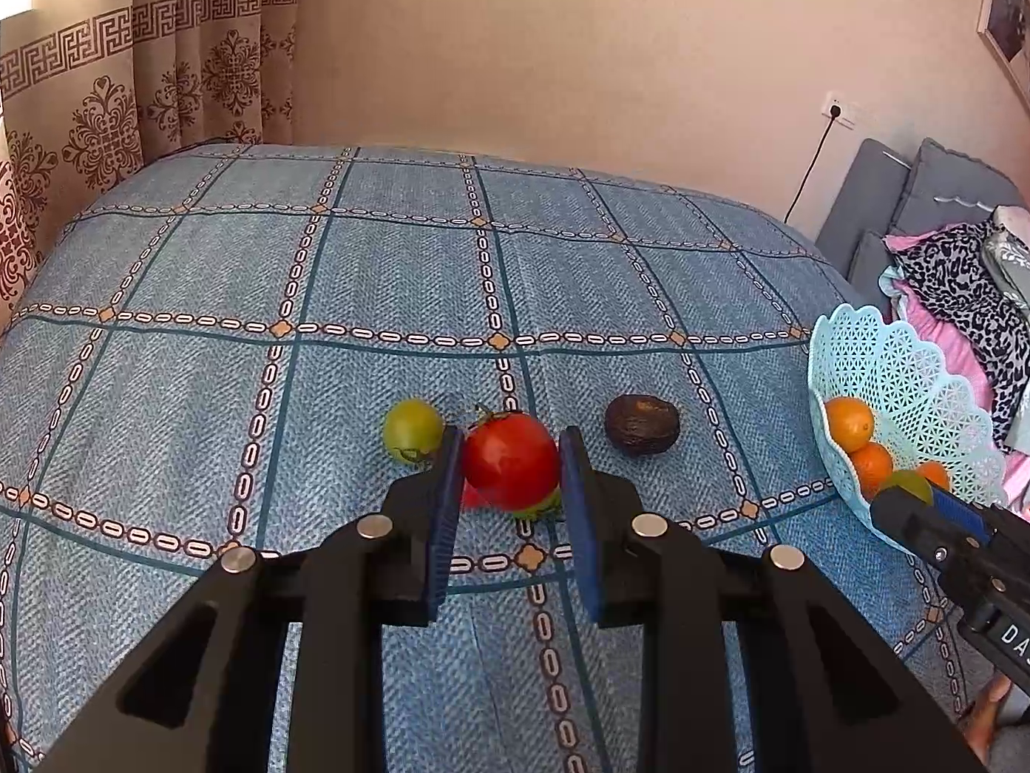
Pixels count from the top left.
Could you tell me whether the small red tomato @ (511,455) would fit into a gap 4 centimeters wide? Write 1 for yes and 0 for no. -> 1
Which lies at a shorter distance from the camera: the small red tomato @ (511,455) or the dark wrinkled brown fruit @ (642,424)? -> the small red tomato
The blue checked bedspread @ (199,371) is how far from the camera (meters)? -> ~0.201 meters
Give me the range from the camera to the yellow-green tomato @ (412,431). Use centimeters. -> ~19.1 centimeters
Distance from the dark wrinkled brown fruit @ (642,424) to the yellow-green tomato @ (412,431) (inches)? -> ~4.4 inches
